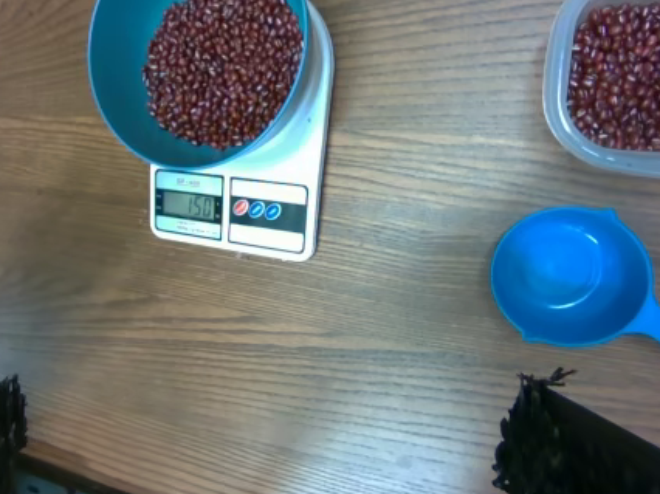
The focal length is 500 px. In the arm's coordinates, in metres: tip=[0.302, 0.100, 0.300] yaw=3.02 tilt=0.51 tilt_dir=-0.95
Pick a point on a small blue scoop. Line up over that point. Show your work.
Small blue scoop: at (572, 270)
Spot straight below the gripper: (413, 247)
Offset right in the picture ≈ 0.104 m
Offset up in the picture ≈ -0.008 m
Picture right, in the arm's axes = (cos(yaw), sin(yaw)) = (cos(3.02), sin(3.02)) = (-0.993, 0.121)
Picture up, in the arm's axes = (-sin(yaw), cos(yaw)) = (-0.121, -0.993)
Move = offset right × picture right + offset up × picture up = 0.104 × (-0.993, 0.121) + (-0.008) × (-0.121, -0.993) = (-0.102, 0.021) m
New position = tip + move = (0.302, 0.100) + (-0.102, 0.021) = (0.200, 0.121) m
Distance to move = √((-0.102)² + 0.021²) = 0.104 m
Lined up already (within 0.02 m)? 0.104 ≥ 0.02, so no
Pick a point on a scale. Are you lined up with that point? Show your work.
Scale: at (237, 208)
Spot straight below the gripper: (413, 247)
Offset right in the picture ≈ -0.139 m
Offset up in the picture ≈ 0.028 m
Picture right, in the arm's axes = (cos(yaw), sin(yaw)) = (cos(3.02), sin(3.02)) = (-0.993, 0.121)
Picture up, in the arm's axes = (-sin(yaw), cos(yaw)) = (-0.121, -0.993)
Move = offset right × picture right + offset up × picture up = -0.139 × (-0.993, 0.121) + 0.028 × (-0.121, -0.993) = (0.135, -0.045) m
New position = tip + move = (0.302, 0.100) + (0.135, -0.045) = (0.437, 0.055) m
Distance to move = √(0.135² + (-0.045)²) = 0.142 m
Lined up (within 0.02 m)? 0.142 ≥ 0.02, so no
